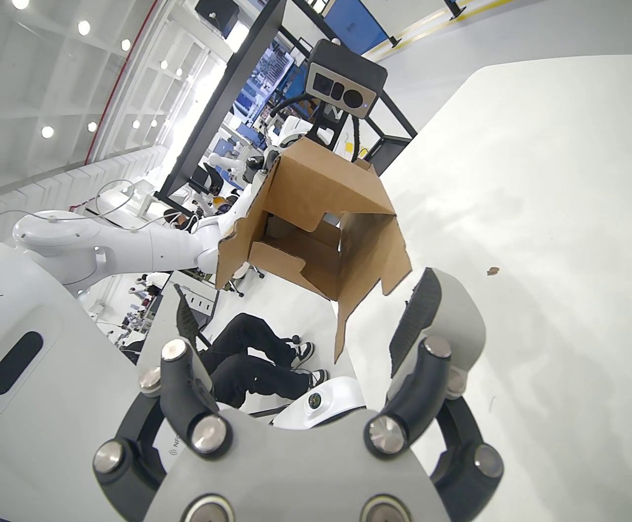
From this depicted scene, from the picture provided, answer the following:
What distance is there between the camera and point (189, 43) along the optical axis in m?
4.286

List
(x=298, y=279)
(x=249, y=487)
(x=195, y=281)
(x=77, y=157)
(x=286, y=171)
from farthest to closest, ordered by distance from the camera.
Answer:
(x=77, y=157)
(x=195, y=281)
(x=298, y=279)
(x=286, y=171)
(x=249, y=487)

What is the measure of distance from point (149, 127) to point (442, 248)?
20.532ft

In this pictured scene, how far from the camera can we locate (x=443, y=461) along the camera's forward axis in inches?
2.72

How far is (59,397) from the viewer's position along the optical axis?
9.70 inches

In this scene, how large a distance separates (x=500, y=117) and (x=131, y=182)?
19.276 ft

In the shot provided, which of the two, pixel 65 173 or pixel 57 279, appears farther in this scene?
pixel 65 173

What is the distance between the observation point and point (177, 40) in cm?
416.8

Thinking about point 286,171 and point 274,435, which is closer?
point 274,435

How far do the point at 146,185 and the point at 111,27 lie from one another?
8.340 ft

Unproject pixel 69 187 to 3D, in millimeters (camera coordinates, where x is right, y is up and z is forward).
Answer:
(-3754, 1269, 3676)

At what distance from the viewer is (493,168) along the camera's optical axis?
0.356 meters

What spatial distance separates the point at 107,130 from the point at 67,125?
57.3 centimetres

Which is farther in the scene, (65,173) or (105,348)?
(65,173)

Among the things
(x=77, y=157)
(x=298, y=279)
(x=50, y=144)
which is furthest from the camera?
(x=77, y=157)

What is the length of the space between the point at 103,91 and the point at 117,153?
1.105m

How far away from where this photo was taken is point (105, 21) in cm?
304.7

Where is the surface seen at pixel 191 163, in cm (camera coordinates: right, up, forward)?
(-46.2, 41.2, 96.1)

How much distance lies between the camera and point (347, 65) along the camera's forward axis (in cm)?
19.5

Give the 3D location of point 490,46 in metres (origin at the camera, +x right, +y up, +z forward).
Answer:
(1.338, 1.572, 1.502)

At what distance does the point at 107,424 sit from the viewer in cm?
28.6

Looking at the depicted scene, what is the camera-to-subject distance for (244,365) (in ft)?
3.198

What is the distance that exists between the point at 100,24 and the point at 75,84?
94.8 centimetres
